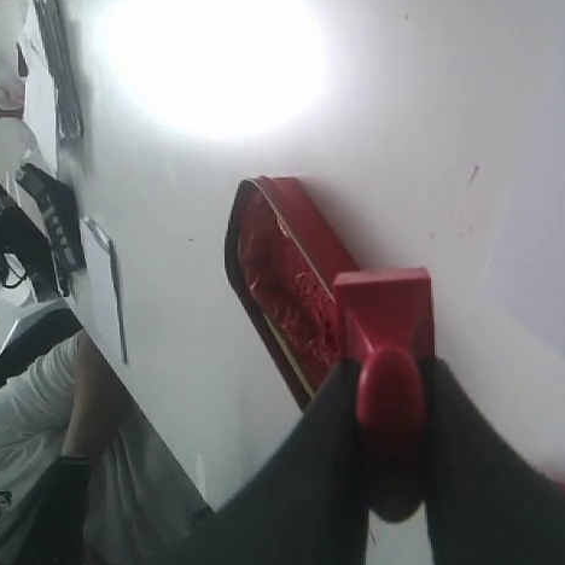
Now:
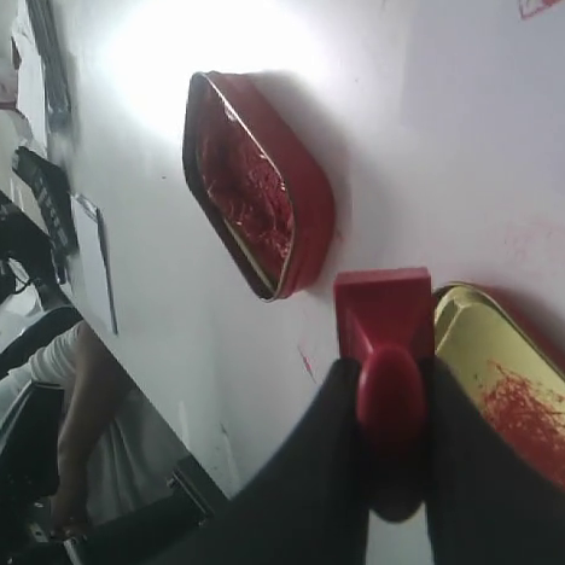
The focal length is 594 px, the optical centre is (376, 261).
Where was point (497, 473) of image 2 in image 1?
on the gripper
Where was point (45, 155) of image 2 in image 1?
[53, 174]
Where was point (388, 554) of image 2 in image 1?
out of view
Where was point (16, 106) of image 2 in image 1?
[22, 118]
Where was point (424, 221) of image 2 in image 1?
[503, 396]
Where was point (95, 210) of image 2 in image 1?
[108, 241]
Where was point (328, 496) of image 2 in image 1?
on the gripper
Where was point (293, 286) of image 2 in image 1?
hidden
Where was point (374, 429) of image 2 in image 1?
on the gripper
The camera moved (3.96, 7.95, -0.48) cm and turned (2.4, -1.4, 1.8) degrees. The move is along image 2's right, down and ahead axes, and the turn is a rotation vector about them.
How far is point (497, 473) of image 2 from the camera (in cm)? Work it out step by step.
Same point in image 1: it moves with the camera, so can't triangulate
Depth ≈ 7.6 cm
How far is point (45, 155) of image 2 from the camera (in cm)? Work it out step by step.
Same point in image 1: (53, 174)
Lens distortion: small
Without the rotation = (53, 174) rotated by (-2.4, 1.4, -1.8) degrees = (71, 210)
Shift in y = 210 - 155 = 55 px
Pixels from centre = 210 - 261 = -51 px
Depth = (focal length × move down - pixels from centre × move ahead) / shift = (594 × 7.95 - (-51) × (-0.48)) / 55 = (4722.3 - 24.48) / 55 = 4697.82 / 55 = 85.4 cm
